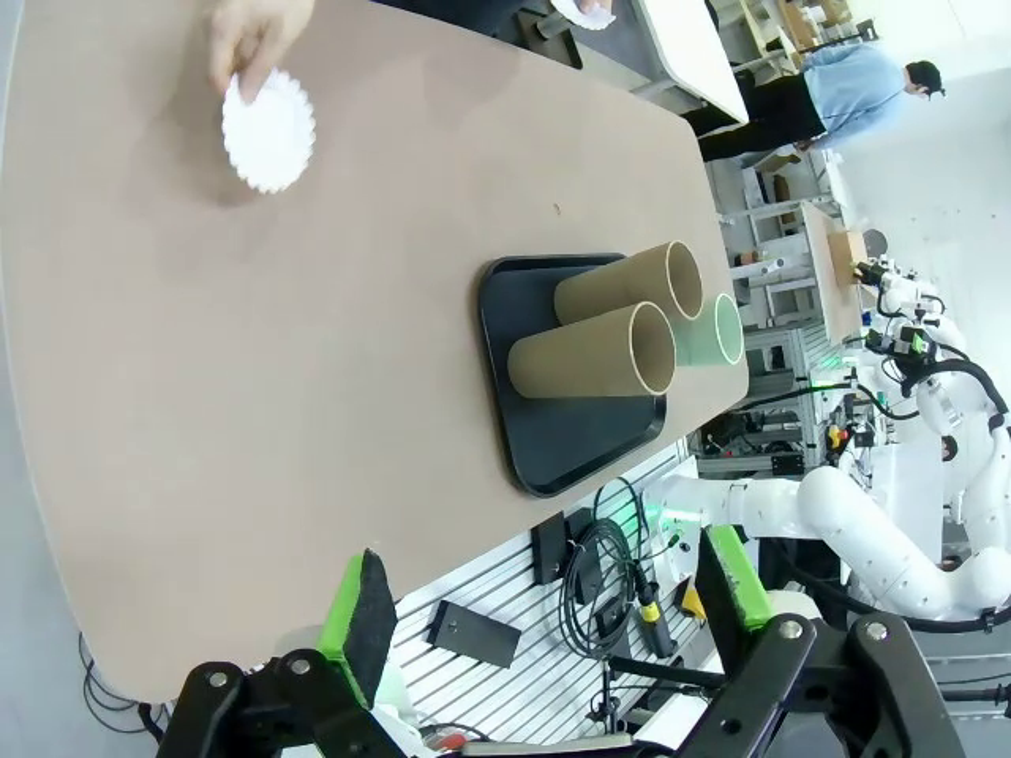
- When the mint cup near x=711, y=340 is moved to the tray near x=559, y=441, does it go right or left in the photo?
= left
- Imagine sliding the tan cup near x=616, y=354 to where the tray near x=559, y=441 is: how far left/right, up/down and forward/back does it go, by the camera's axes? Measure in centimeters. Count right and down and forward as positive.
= [-3.4, +9.2, +16.0]
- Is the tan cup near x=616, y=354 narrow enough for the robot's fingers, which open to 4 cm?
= no
